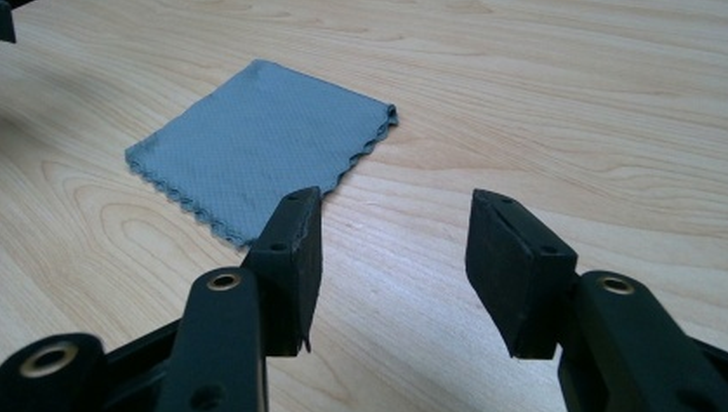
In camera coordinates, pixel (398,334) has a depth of 14.5 cm.
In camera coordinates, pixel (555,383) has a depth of 12.8 cm.
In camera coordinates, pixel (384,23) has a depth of 30.7 cm.
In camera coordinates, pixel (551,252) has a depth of 6.6 cm.
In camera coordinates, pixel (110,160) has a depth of 23.6 cm.
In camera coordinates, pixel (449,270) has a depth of 16.0 cm.
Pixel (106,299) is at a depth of 17.1 cm.
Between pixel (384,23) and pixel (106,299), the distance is 27.1 cm.
